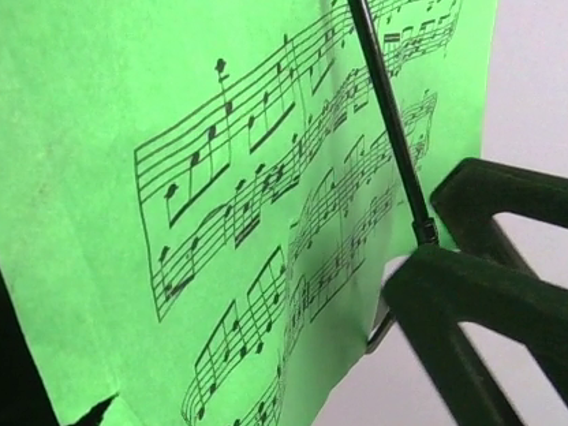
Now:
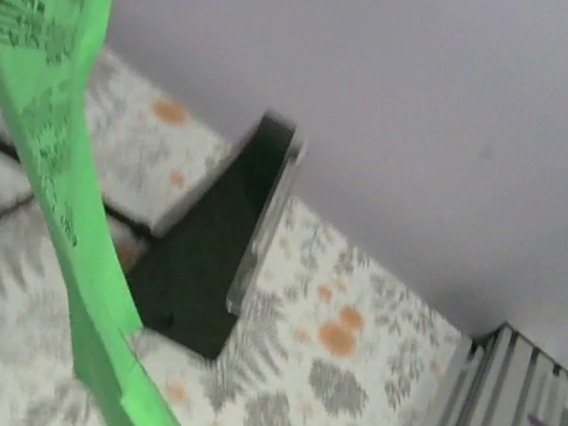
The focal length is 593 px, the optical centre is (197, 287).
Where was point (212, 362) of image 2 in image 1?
out of view
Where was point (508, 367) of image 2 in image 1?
out of view
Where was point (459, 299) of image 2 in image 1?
out of view
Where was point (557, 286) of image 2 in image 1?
out of view
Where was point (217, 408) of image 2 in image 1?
out of view
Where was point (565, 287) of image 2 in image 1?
out of view
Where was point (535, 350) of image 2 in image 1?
out of view
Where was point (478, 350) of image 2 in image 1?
out of view
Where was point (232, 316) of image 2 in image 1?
out of view
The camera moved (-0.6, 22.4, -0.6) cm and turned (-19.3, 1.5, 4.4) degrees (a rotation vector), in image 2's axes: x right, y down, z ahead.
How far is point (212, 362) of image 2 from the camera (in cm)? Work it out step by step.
Same point in image 1: out of view, so can't triangulate
Depth ≈ 50.8 cm
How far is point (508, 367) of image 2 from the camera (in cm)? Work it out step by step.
Same point in image 1: out of view, so can't triangulate
Depth ≈ 65.8 cm
